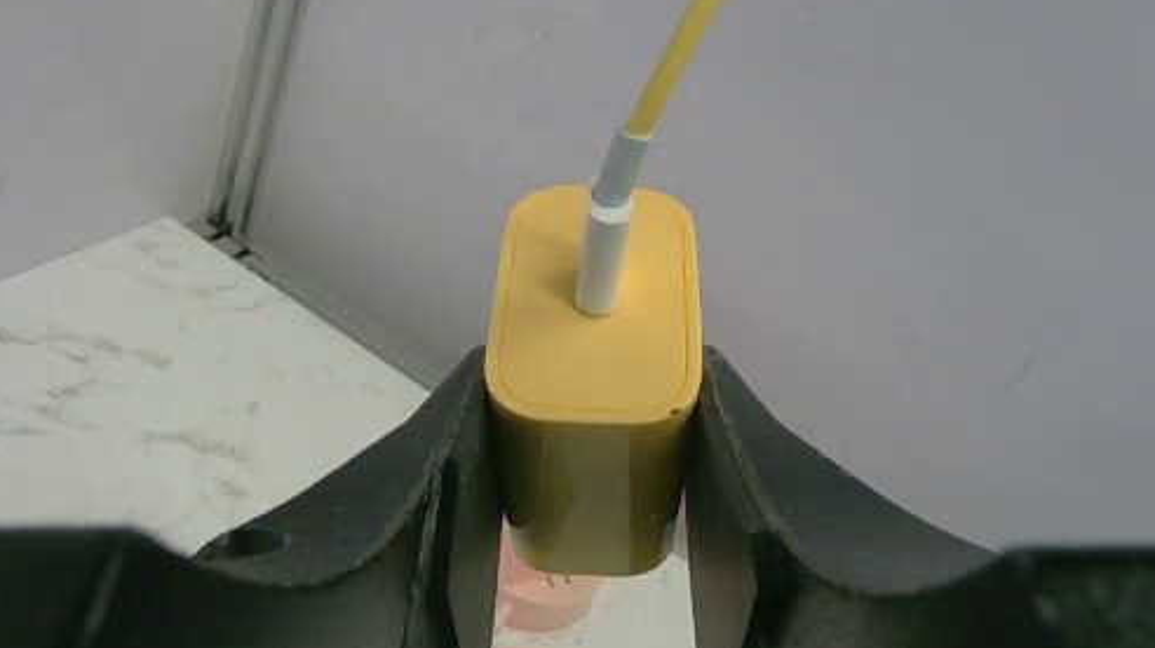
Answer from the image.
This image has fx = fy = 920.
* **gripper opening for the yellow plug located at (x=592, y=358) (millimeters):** 27
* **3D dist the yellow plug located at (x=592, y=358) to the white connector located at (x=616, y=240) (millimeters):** 16
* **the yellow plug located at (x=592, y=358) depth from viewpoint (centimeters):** 12.0
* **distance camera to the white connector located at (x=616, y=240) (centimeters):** 11.6
